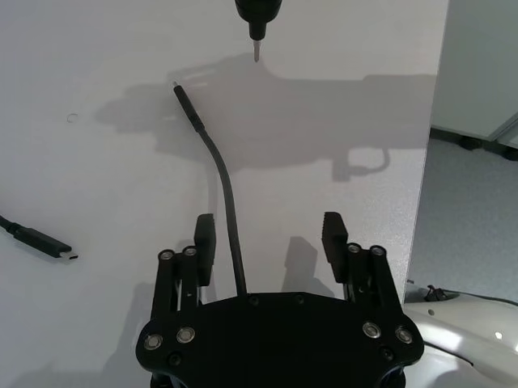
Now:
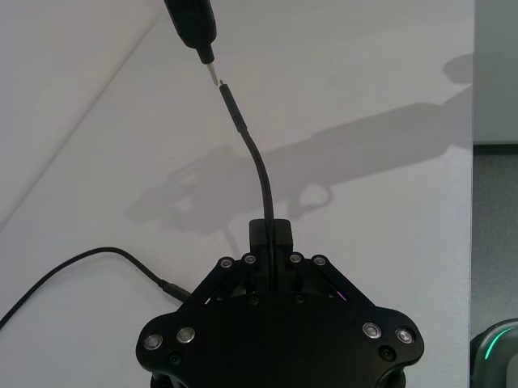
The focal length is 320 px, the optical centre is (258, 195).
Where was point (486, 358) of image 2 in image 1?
hidden
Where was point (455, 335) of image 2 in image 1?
hidden
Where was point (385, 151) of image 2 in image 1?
[343, 119]
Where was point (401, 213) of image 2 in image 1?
[350, 200]
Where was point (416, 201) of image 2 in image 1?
[367, 188]
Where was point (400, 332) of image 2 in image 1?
on the gripper
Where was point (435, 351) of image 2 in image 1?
hidden
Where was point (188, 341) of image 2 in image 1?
on the gripper
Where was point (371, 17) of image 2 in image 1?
out of view
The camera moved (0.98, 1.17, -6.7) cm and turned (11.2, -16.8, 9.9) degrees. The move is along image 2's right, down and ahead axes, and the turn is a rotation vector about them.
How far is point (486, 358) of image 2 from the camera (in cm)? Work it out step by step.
Match in image 1: hidden, so can't triangulate
Depth ≈ 70.5 cm
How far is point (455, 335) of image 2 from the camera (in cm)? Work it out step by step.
Match in image 1: hidden, so can't triangulate
Depth ≈ 19.5 cm
